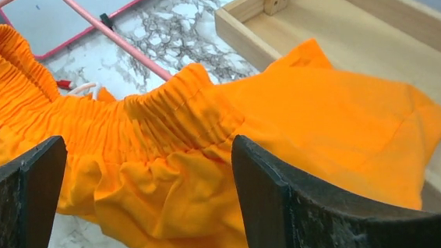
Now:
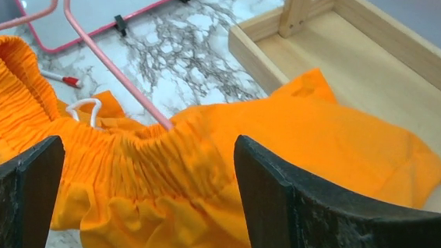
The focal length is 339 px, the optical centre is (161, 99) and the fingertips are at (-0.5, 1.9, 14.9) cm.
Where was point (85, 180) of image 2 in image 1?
[93, 152]
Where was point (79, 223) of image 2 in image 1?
[92, 194]
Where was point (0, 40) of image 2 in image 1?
out of view
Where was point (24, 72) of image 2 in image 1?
[18, 60]
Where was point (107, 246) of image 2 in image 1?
[123, 214]
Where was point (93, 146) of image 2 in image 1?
[97, 117]
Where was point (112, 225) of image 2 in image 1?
[126, 191]
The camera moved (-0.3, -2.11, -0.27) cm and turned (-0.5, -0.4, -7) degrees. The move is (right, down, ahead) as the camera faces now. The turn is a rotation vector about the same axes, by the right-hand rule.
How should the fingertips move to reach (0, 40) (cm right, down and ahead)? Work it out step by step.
Same point in image 1: out of view, so can't triangulate
Depth by eye ≈ 26.9 cm
Right of the camera = (x − centre x) × depth / focal length = (0 − 161) × 26.9 / 339 = -12.8 cm
Down from the camera = (y − centre y) × depth / focal length = (40 − 99) × 26.9 / 339 = -4.7 cm
From the fingertips = (right, down, depth) − fingertips = (-12.8, -4.7, 26.9) − (-0.5, 1.9, 14.9) = (-12.3, -6.6, 12.0) cm
Between the fingers? no
